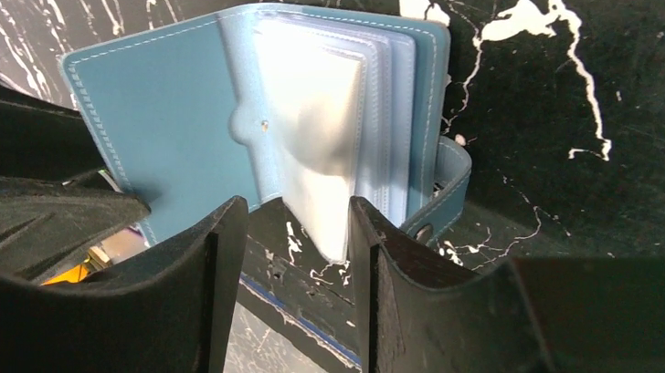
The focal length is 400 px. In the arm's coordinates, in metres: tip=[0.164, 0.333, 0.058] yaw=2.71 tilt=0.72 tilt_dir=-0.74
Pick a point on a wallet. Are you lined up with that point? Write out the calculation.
Wallet: pixel (174, 108)
Spot straight below the gripper: (331, 174)
Gap right in the image ≈ -0.061 m
Gap up in the image ≈ 0.022 m
Image right, in the arm's axes = (cos(yaw), sin(yaw)) = (cos(2.71), sin(2.71)) = (-0.908, 0.418)
Image up, in the arm's axes = (-sin(yaw), cos(yaw)) = (-0.418, -0.908)
Move = gap right * image right + gap up * image up = -0.061 * (-0.908, 0.418) + 0.022 * (-0.418, -0.908) = (0.046, -0.045) m
Goal = tip + move = (0.164, 0.333) + (0.046, -0.045) = (0.210, 0.288) m
Distance to move = sqrt(0.046^2 + (-0.045)^2) = 0.064 m
Lined up (within 0.02 m)? 0.064 >= 0.02, so no
